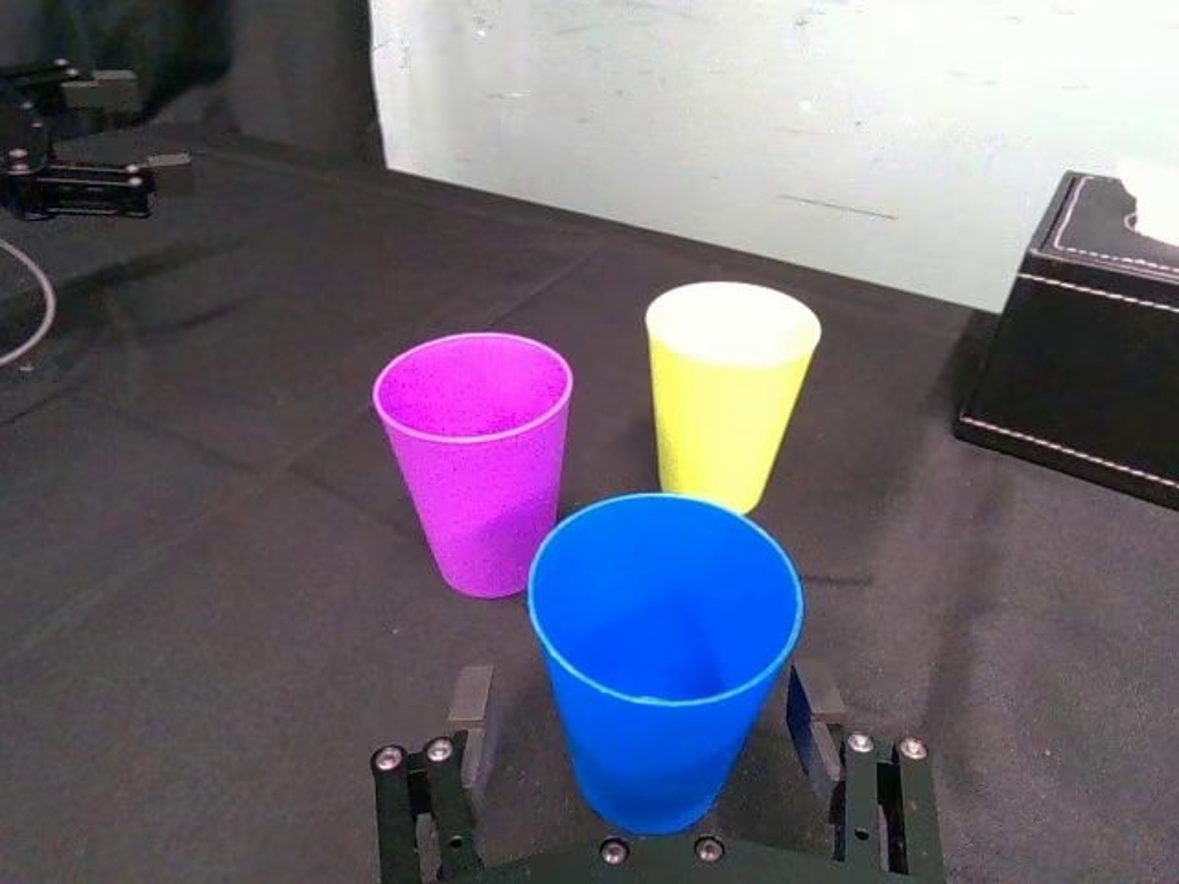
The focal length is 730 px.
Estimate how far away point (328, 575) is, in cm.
28.0
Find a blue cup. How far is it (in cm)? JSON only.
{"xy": [664, 636], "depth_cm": 22.0}
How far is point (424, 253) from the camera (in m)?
0.516
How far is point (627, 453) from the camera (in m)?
0.339
